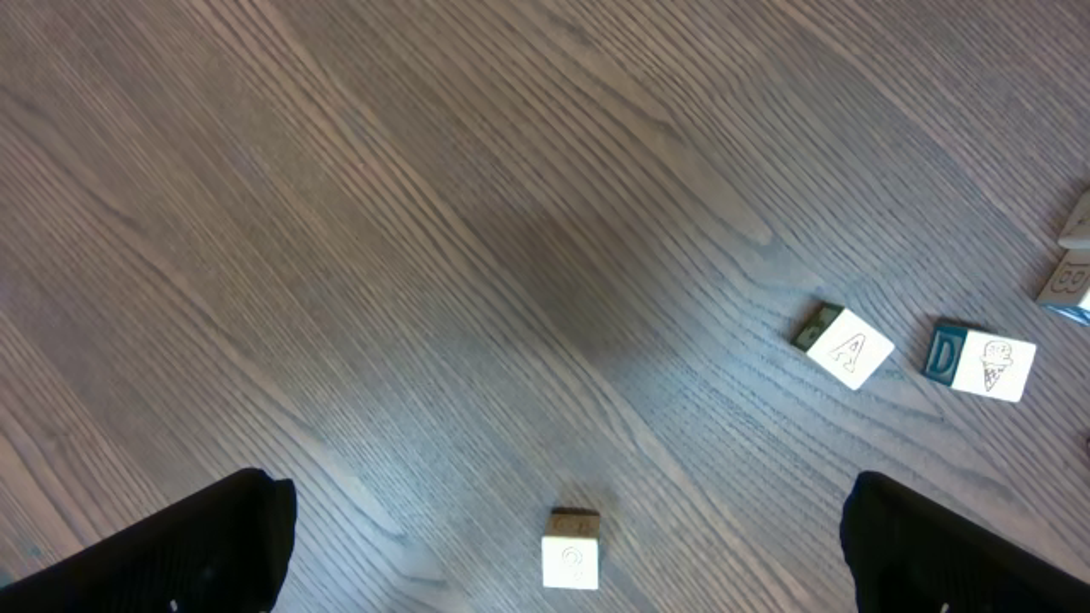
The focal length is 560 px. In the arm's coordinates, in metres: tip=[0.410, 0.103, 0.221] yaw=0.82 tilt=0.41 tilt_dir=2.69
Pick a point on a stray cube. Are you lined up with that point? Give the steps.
Stray cube: at (569, 542)
Where the gripper would land: (595, 341)
Gap right in the picture ≈ -0.012 m
Gap up in the picture ≈ -0.107 m
Picture right, in the arm's axes = (cos(yaw), sin(yaw)) = (cos(0.82), sin(0.82)) = (0.682, 0.731)
Picture up, in the arm's axes = (-sin(yaw), cos(yaw)) = (-0.731, 0.682)
Move = gap right × picture right + gap up × picture up = -0.012 × (0.682, 0.731) + (-0.107) × (-0.731, 0.682) = (0.070, -0.082) m
Goal = tip + move = (0.410, 0.103) + (0.070, -0.082) = (0.480, 0.021) m
Distance to move = √(0.070² + (-0.082)²) = 0.108 m
Lined up (within 0.02 m)? 0.108 ≥ 0.02, so no
